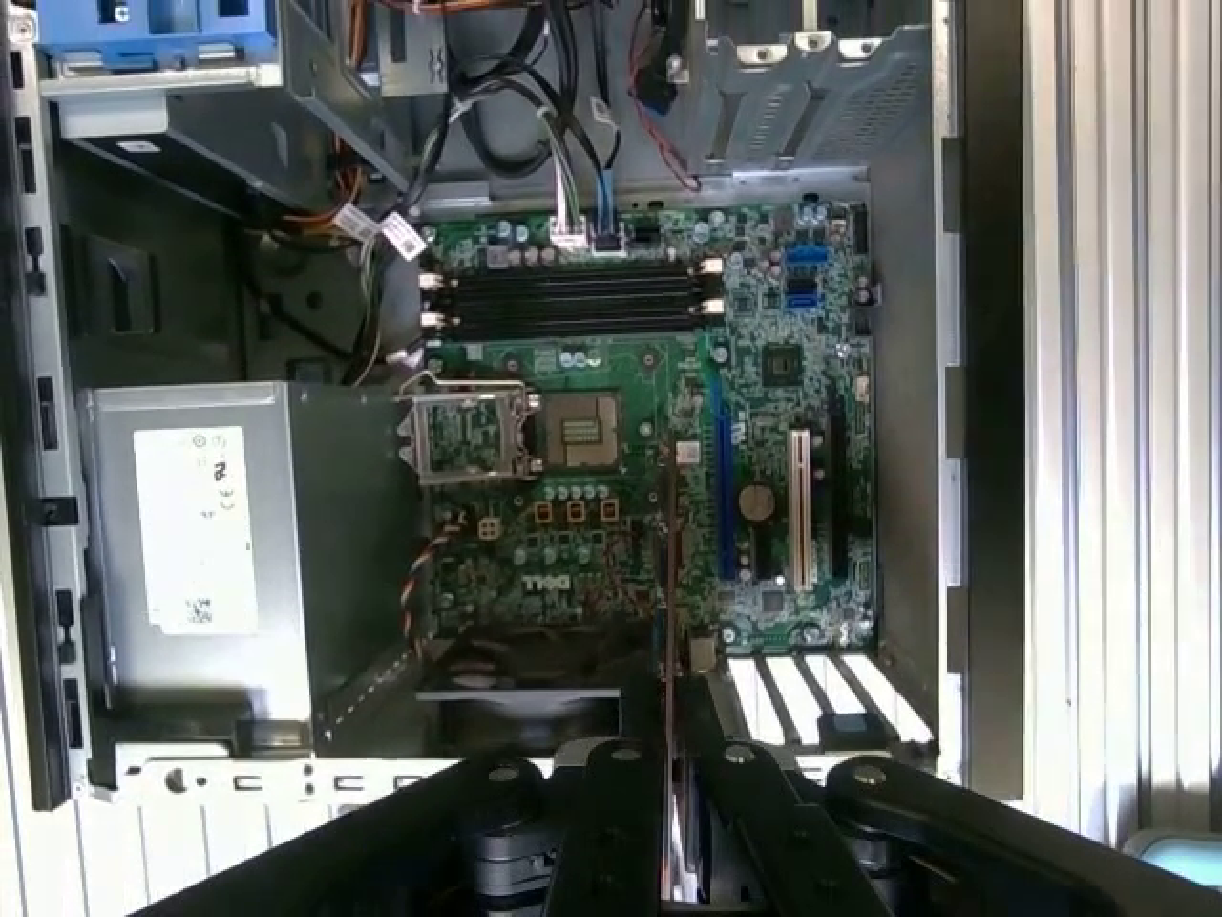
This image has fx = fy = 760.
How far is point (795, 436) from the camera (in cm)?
39.5
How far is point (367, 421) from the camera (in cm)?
35.4
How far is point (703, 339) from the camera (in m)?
0.407
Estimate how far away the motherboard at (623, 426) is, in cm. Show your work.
Actual span ≈ 24.7 cm
Opposite edges: (403, 426), (871, 426)
Span in the image = 871 - 403 = 468 px
Distance = focal length * actual span / span in the image = 760 * 24.7 / 468 = 40.1 cm
